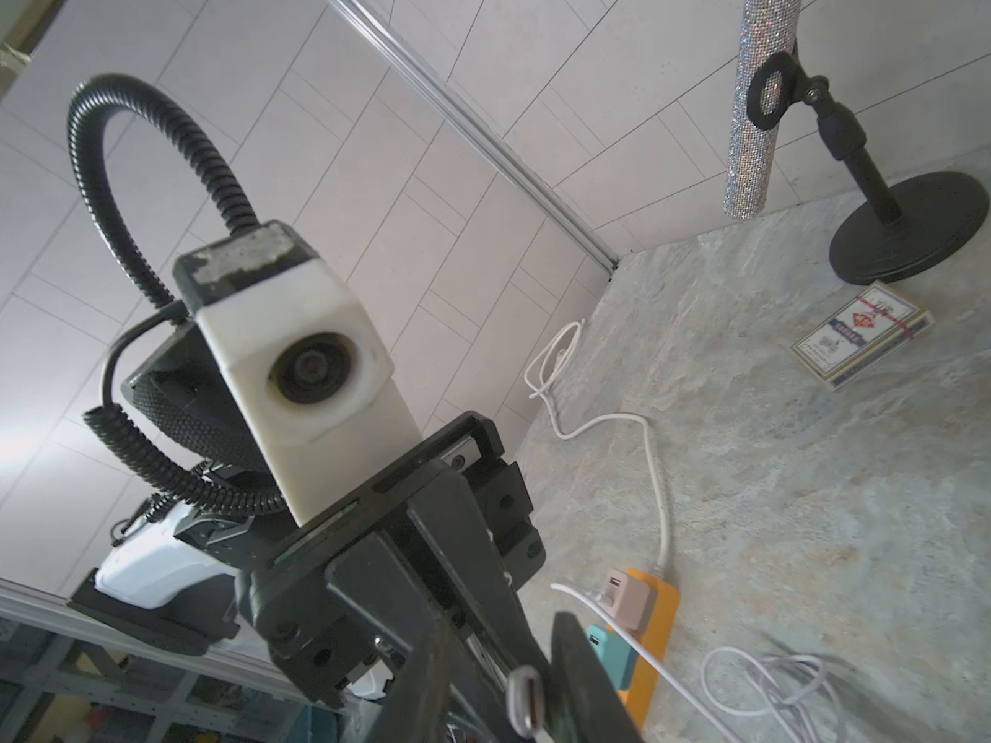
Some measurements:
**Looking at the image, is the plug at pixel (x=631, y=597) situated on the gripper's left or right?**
right

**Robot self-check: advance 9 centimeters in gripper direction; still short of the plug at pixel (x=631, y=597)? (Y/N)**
Y

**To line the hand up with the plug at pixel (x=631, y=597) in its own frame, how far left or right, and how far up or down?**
12.1 centimeters to the right, 24.4 centimeters down

